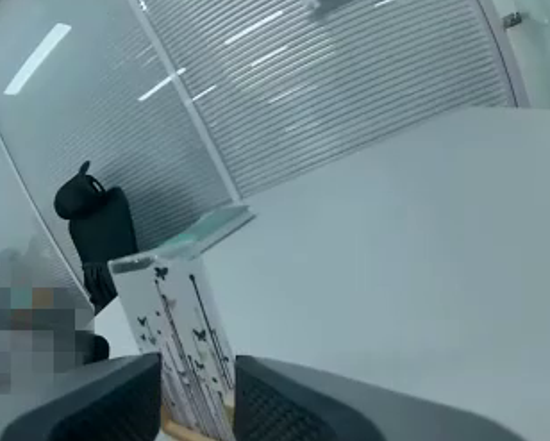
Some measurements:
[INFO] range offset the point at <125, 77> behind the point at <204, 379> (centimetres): 74
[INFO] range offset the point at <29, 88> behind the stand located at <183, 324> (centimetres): 75
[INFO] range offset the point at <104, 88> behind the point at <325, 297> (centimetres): 61
